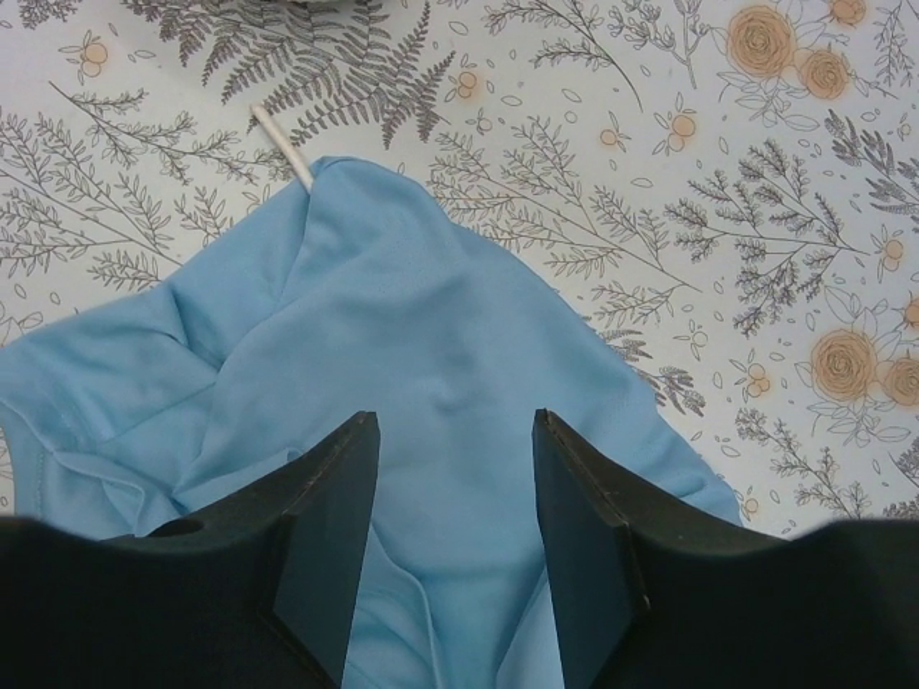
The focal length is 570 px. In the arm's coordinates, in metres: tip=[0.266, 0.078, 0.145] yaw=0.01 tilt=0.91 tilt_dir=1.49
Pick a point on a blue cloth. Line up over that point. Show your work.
Blue cloth: pixel (432, 346)
Where the gripper would land: (430, 400)
Offset right in the picture ≈ 0.001 m
Offset up in the picture ≈ 0.026 m
Picture right, in the arm's axes = (cos(yaw), sin(yaw)) = (cos(0.01), sin(0.01)) = (1.000, 0.010)
Picture up, in the arm's axes = (-sin(yaw), cos(yaw)) = (-0.010, 1.000)
Move = offset right · picture right + offset up · picture up = 0.001 · (1.000, 0.010) + 0.026 · (-0.010, 1.000) = (0.001, 0.026) m
Goal = tip + move = (0.266, 0.078) + (0.001, 0.026) = (0.267, 0.104) m
Distance to move = √(0.001² + 0.026²) = 0.026 m
Already lined up (within 0.02 m)? 0.026 ≥ 0.02, so no
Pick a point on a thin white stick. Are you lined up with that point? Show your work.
Thin white stick: pixel (280, 144)
Where the gripper would land: (430, 400)
Offset right in the picture ≈ -0.071 m
Offset up in the picture ≈ 0.122 m
Picture right, in the arm's axes = (cos(yaw), sin(yaw)) = (cos(0.01), sin(0.01)) = (1.000, 0.010)
Picture up, in the arm's axes = (-sin(yaw), cos(yaw)) = (-0.010, 1.000)
Move = offset right · picture right + offset up · picture up = -0.071 · (1.000, 0.010) + 0.122 · (-0.010, 1.000) = (-0.072, 0.121) m
Goal = tip + move = (0.266, 0.078) + (-0.072, 0.121) = (0.194, 0.199) m
Distance to move = √((-0.072)² + 0.121²) = 0.141 m
Lined up (within 0.02 m)? 0.141 ≥ 0.02, so no
